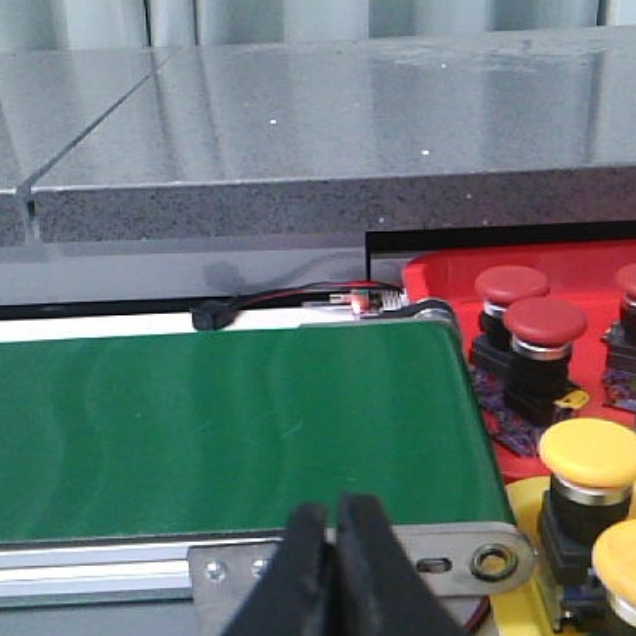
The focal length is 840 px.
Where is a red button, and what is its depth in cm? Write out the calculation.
Position in the image: (544, 321)
Endpoints: (504, 322), (585, 322)
Apparent size = 585 - 504 = 81 px
True size ≈ 3.7 cm
Depth = focal length × true size / apparent size = 840 × 3.7 / 81 = 38.4 cm
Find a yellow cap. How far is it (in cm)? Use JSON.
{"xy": [585, 450], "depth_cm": 30.3}
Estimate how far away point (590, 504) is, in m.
0.301
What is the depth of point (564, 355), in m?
0.398
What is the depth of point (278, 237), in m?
0.582
